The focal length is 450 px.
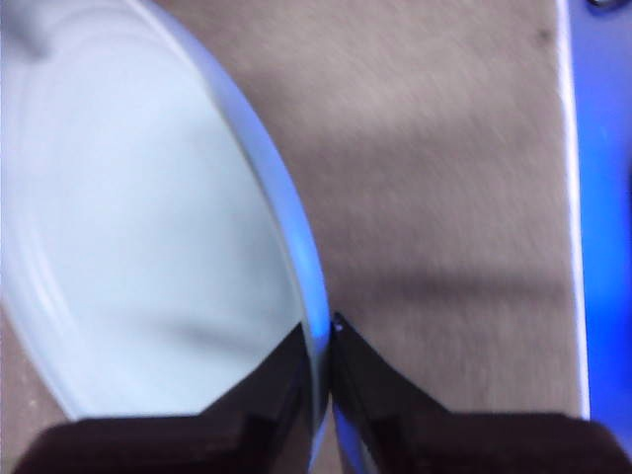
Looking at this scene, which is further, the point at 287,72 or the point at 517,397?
the point at 287,72

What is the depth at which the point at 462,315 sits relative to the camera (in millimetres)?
252

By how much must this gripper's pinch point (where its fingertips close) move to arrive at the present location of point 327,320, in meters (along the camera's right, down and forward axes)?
(0.000, -0.007, -0.003)

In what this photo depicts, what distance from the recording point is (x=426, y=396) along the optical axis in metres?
0.08

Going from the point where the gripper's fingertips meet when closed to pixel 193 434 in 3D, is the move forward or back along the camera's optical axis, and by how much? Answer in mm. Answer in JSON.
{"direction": "back", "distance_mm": 68}

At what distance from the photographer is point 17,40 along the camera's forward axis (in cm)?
15.9

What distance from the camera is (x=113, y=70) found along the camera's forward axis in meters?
0.14

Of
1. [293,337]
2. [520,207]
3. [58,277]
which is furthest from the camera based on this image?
[520,207]

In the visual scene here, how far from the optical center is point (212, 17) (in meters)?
0.35

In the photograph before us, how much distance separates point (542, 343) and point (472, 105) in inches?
5.16

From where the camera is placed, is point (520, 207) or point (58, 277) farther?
point (520, 207)

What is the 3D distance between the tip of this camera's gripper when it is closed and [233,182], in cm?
5.5

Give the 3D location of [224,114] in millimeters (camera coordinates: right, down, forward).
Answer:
(-25, -31, 114)

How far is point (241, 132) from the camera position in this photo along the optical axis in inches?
4.43

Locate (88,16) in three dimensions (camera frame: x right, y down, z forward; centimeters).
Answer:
(-7.2, -6.8, 13.8)

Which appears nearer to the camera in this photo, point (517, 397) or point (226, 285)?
point (226, 285)

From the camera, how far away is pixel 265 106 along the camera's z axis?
32.8 cm

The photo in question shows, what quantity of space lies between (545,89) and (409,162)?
3.10 inches

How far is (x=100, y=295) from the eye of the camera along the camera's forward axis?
0.20 meters

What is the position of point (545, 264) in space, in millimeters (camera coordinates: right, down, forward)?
(113, 14, 229)

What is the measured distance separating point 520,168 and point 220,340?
17.3 centimetres

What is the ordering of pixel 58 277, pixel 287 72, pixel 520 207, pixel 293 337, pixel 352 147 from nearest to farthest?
pixel 293 337, pixel 58 277, pixel 520 207, pixel 352 147, pixel 287 72

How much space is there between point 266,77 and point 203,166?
0.693 feet

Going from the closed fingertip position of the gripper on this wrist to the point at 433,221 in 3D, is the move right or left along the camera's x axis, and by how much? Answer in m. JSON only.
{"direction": "right", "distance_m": 0.062}

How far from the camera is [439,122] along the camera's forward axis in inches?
10.08

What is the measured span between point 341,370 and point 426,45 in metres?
0.22

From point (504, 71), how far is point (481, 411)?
183 millimetres
